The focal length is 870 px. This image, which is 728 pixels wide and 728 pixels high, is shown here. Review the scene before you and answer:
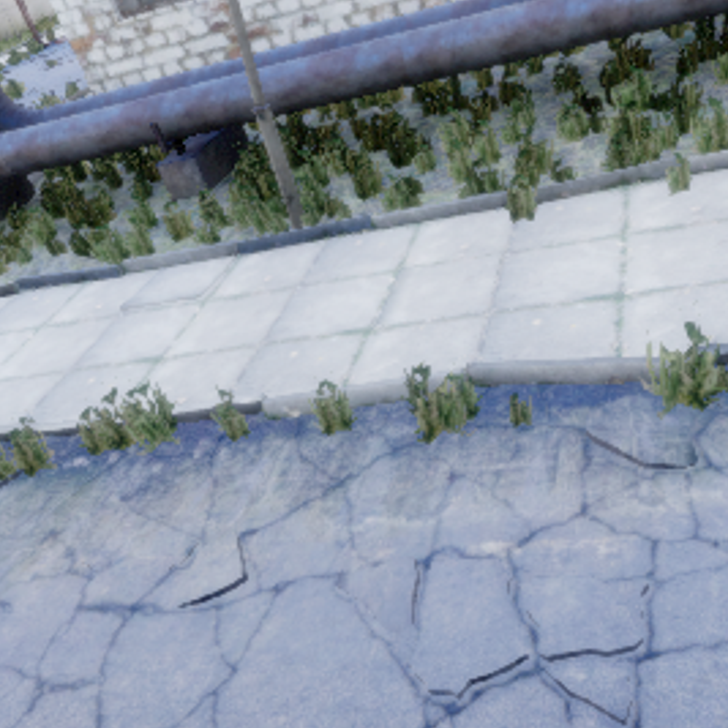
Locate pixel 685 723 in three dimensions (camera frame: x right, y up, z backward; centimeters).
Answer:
(130, -145, -337)

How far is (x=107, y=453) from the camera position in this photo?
670 cm

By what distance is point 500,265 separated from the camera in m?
7.33

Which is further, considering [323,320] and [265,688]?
[323,320]

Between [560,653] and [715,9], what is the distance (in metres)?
7.57

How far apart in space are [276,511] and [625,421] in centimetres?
219

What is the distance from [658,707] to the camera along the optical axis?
11.4 ft

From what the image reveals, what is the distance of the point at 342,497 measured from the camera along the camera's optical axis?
534cm

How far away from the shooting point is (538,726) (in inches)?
141

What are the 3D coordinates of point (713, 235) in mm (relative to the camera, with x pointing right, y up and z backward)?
(2724, 980, -6633)

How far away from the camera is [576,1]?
363 inches

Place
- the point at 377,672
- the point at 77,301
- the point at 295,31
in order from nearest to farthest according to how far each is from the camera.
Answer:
the point at 377,672 → the point at 77,301 → the point at 295,31

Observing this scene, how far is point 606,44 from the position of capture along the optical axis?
12013mm

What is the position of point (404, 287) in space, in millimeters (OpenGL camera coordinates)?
(376, 634, -7489)

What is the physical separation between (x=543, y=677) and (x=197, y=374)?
4376 millimetres

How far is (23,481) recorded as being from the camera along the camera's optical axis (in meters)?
6.75

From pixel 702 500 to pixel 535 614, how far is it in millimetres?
1097

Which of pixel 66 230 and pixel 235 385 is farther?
pixel 66 230

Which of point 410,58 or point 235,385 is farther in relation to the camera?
point 410,58

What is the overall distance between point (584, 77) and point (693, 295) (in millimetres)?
5962

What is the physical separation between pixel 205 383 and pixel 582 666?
428 centimetres

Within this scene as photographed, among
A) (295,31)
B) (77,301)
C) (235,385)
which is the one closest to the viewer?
(235,385)

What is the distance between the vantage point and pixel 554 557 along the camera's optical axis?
435 cm
